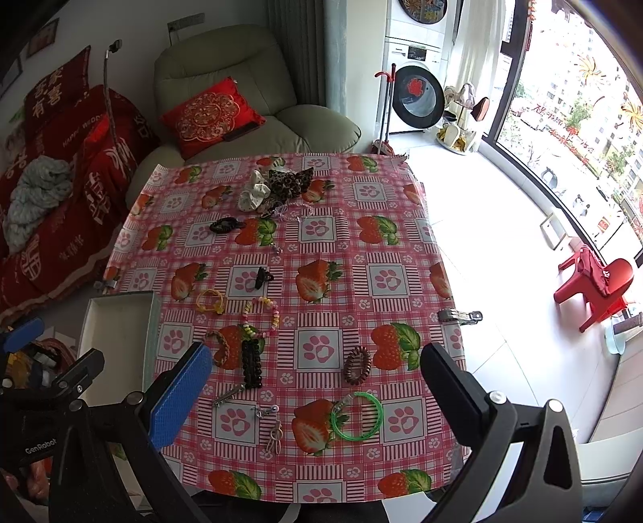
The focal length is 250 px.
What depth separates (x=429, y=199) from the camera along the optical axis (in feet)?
4.594

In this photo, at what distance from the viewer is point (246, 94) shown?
99.2cm

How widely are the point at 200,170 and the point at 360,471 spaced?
2.666 feet

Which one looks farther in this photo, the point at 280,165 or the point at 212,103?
the point at 212,103

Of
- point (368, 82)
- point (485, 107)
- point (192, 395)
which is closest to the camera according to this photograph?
point (192, 395)

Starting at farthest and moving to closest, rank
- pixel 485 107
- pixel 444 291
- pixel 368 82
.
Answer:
1. pixel 485 107
2. pixel 368 82
3. pixel 444 291

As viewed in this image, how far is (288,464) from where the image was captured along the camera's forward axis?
27.8cm

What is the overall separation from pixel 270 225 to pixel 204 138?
74.2 cm

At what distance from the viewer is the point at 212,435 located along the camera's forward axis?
0.977ft

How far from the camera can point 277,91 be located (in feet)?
3.493

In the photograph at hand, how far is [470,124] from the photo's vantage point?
4.948ft

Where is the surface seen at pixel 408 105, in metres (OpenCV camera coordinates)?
(0.688, -1.243, 1.413)

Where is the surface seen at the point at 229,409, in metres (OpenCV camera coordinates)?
(-0.130, 0.206, 0.321)

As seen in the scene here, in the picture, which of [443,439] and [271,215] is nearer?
[443,439]

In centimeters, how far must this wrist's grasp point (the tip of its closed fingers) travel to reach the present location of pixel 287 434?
26.4

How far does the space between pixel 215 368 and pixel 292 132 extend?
91.5cm

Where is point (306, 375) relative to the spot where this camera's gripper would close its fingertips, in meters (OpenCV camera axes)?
(-0.014, 0.115, 0.221)

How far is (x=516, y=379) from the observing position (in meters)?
0.818

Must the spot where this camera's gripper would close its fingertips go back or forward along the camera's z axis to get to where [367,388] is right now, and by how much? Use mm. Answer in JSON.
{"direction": "forward", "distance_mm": 208}

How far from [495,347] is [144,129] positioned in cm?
237.1

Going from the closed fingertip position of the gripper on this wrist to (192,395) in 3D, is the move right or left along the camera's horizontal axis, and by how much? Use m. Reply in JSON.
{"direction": "left", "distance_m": 0.052}

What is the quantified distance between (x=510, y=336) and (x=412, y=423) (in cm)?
105.1

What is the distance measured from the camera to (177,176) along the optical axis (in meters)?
0.631

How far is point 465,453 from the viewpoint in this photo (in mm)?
262

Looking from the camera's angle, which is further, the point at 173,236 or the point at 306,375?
the point at 173,236

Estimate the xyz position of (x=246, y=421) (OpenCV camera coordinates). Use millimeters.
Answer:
(-103, 218, 313)

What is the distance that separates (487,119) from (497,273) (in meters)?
1.482
